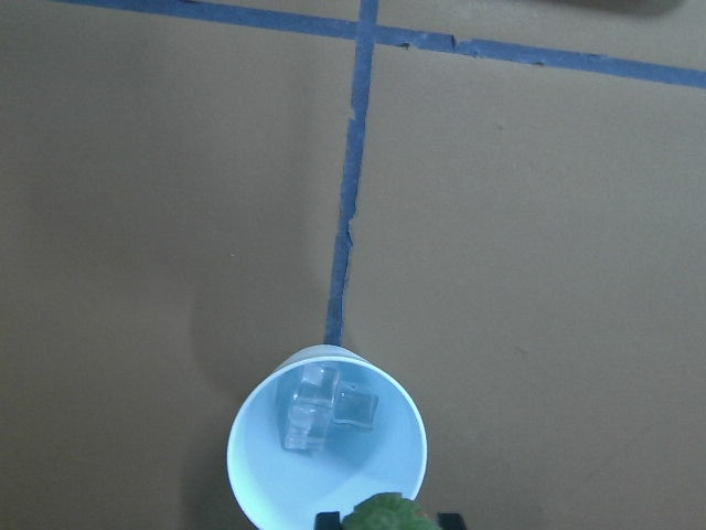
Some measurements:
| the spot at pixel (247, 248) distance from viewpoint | 27.5 centimetres |
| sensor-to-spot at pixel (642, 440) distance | 29.7 centimetres |
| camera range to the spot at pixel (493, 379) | 28.9 centimetres |
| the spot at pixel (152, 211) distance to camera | 27.0 centimetres |
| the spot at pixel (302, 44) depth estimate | 27.3 centimetres |
